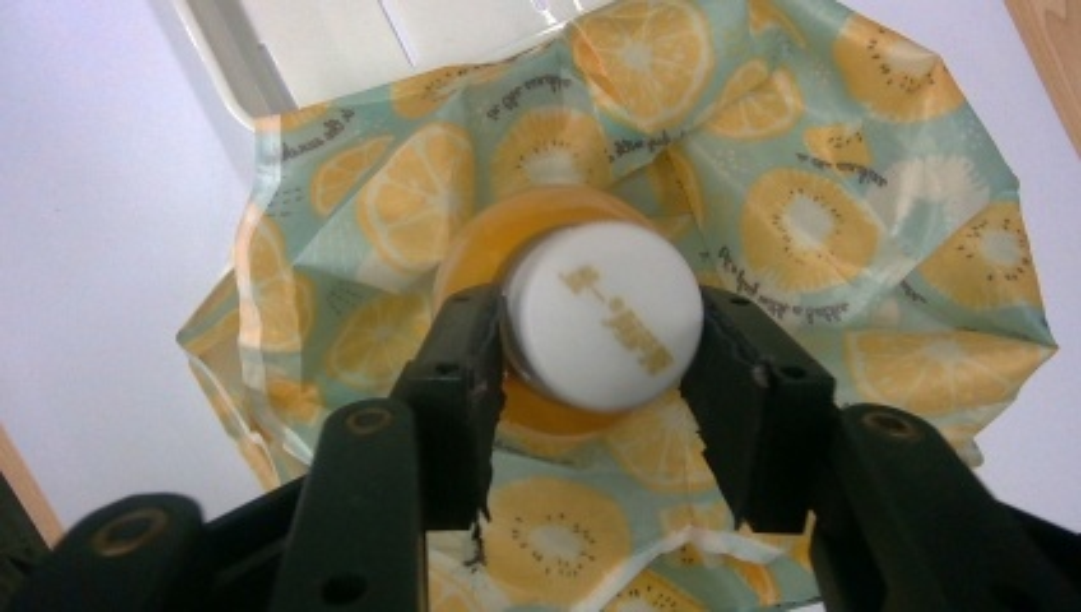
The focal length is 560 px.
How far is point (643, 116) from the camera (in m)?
0.193
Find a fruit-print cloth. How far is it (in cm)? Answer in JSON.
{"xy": [761, 116], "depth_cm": 21.4}
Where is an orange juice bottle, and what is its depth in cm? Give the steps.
Pixel: (602, 325)
Opposite edges: (506, 341), (672, 247)
Size in pixels = √((672 − 506)² + (341 − 247)²) = 191 px
True size ≈ 3.2 cm
Distance from the camera = focal length × true size / size in pixels = 560 × 3.2 / 191 = 9.4 cm
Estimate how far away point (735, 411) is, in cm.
8.2
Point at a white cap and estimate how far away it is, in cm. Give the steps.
Pixel: (602, 286)
Opposite edges: (510, 325), (701, 309)
Size in pixels = √((701 − 510)² + (325 − 309)²) = 192 px
True size ≈ 3.2 cm
Distance from the camera = focal length × true size / size in pixels = 560 × 3.2 / 192 = 9.3 cm
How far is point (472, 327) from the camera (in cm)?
8.9
